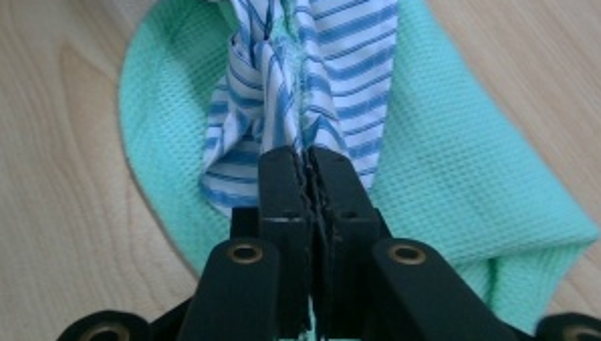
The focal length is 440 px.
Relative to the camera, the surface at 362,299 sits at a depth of eight centimetres.
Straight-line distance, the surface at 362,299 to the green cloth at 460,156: nine centimetres.
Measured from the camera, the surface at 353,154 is fourteen centimetres away.
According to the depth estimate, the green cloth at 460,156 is fifteen centimetres from the camera.
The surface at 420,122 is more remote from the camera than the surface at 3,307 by three centimetres.
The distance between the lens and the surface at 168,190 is fourteen centimetres.
